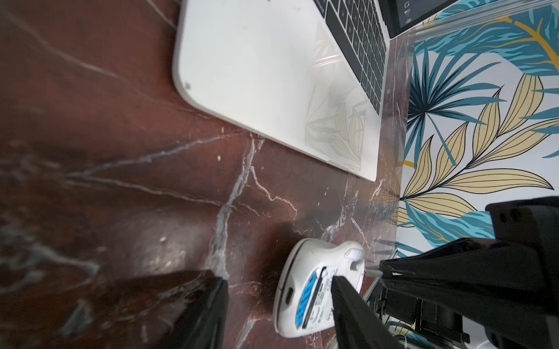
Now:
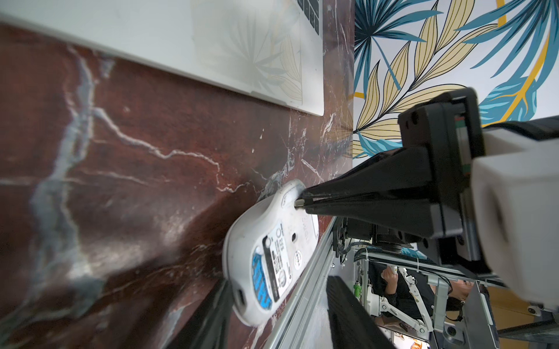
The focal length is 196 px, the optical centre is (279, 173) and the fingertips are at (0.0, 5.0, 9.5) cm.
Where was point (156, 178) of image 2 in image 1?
[265, 213]
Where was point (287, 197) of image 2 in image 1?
[350, 253]
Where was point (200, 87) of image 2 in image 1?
[297, 155]
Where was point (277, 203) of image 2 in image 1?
[342, 251]
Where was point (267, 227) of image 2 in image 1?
[329, 261]
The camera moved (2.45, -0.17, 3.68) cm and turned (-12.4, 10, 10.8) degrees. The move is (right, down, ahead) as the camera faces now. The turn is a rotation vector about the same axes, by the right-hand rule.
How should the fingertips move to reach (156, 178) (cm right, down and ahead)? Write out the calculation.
In image 1: (265, 213)
Lens distortion: small
With the camera's turn undone = (265, 213) rotated by (12.4, -10, -10.8) degrees = (234, 176)
Parallax in x = 234 - 156 = 78 px
Pixels from centre = 234 - 279 = -45 px
Depth = (focal length × move right - pixels from centre × move ahead) / parallax = (196 × 2.45 - (-45) × 3.68) / 78 = (480.2 - (-165.6)) / 78 = 645.8 / 78 = 8.3 cm
Right of the camera = (x - centre x) × depth / focal length = (156 - 279) × 8.3 / 196 = -5.2 cm
Down from the camera = (y - centre y) × depth / focal length = (178 - 173) × 8.3 / 196 = 0.2 cm
Offset = (right, down, depth) - fingertips = (-5.2, 0.2, 8.3) - (0.0, 5.0, 9.5) = (-5.2, -4.8, -1.2) cm
Between the fingers? no
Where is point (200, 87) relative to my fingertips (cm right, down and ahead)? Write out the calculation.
In image 1: (297, 155)
Lens distortion: small
With the camera's turn undone = (297, 155) rotated by (12.4, -10, -10.8) degrees = (255, 111)
Parallax in x = 255 - 200 = 55 px
Pixels from centre = 255 - 279 = -24 px
Depth = (focal length × move right - pixels from centre × move ahead) / parallax = (196 × 2.45 - (-24) × 3.68) / 55 = (480.2 - (-88.32)) / 55 = 568.52 / 55 = 10.3 cm
Right of the camera ≈ -4.1 cm
Down from the camera ≈ -4.2 cm
Offset = (right, down, depth) - fingertips = (-4.1, -4.2, 10.3) - (0.0, 5.0, 9.5) = (-4.1, -9.2, 0.8) cm
Between the fingers? no
